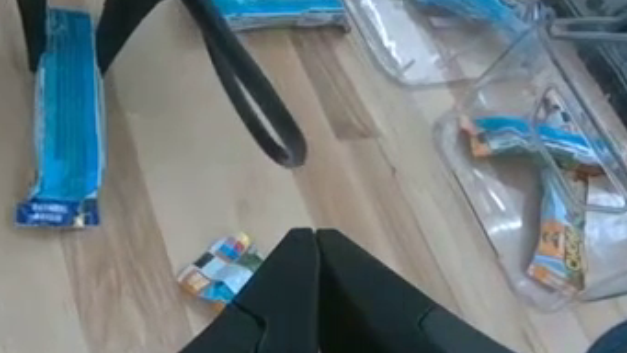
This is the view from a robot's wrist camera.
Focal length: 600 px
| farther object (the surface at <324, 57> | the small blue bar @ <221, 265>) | The surface at <324, 57>. |
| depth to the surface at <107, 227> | 264 mm. |
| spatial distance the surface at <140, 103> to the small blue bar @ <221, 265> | 96 mm. |
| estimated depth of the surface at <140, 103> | 305 mm. |
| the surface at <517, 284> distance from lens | 395 mm. |
